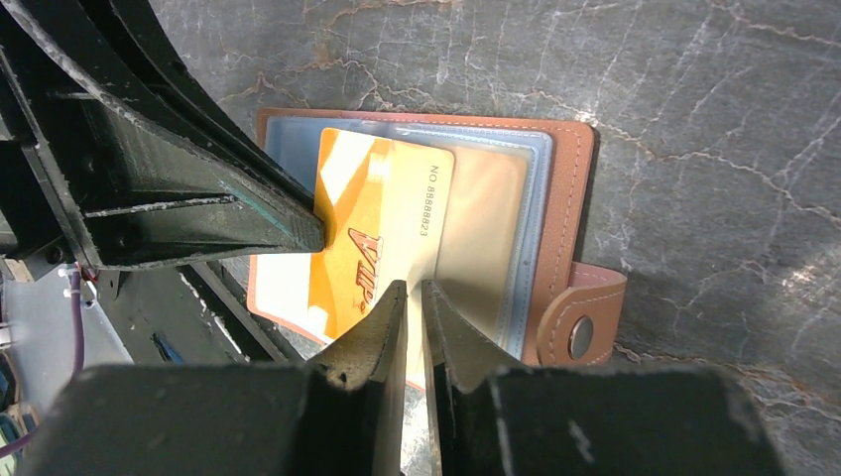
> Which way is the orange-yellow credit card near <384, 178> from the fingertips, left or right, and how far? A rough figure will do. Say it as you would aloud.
Left: one centimetre.
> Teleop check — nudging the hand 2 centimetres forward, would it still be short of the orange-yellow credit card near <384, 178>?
Yes.
